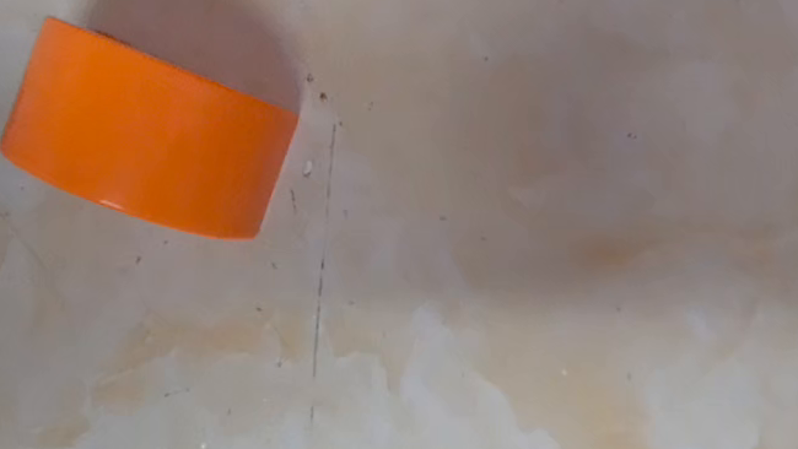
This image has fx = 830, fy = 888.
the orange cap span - 2.4 in
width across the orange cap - 1.3 in
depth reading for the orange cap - 7.2 in
